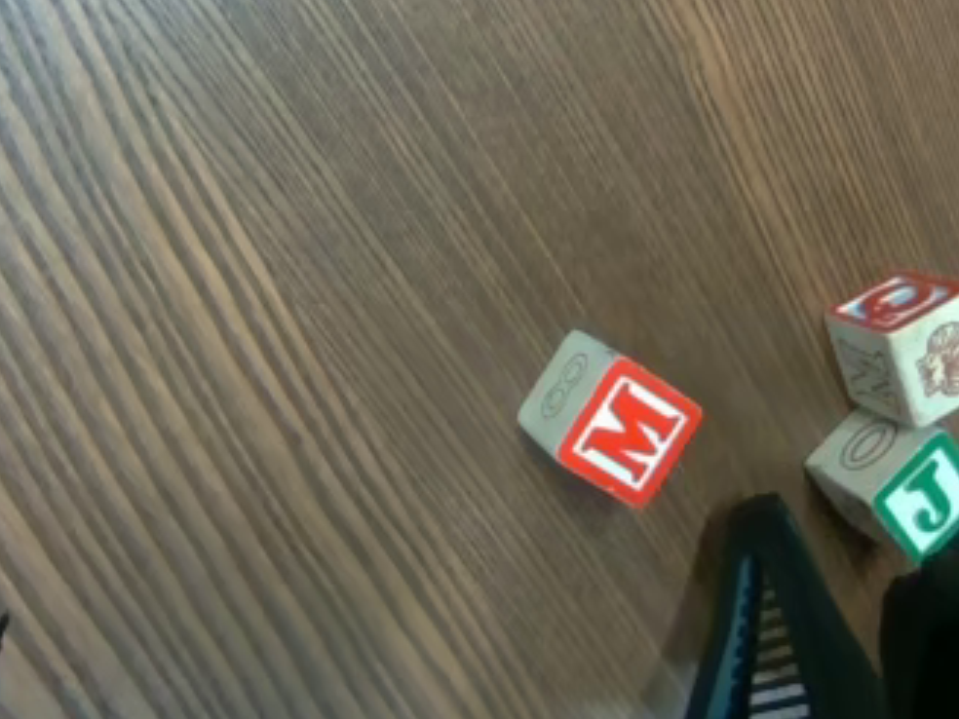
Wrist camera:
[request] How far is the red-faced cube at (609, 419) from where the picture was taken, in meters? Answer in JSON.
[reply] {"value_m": 0.233}
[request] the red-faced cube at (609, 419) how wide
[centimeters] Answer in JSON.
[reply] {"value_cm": 3.9}
